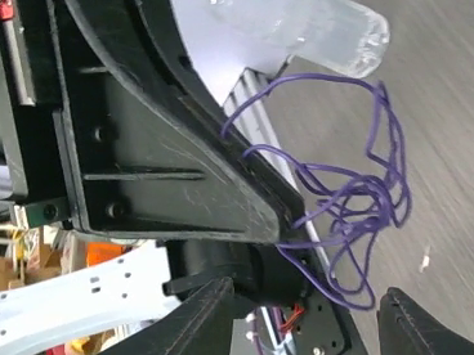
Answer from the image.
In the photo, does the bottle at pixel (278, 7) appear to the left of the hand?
yep
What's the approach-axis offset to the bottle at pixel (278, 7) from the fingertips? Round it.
The bottle at pixel (278, 7) is 0.32 meters ahead.
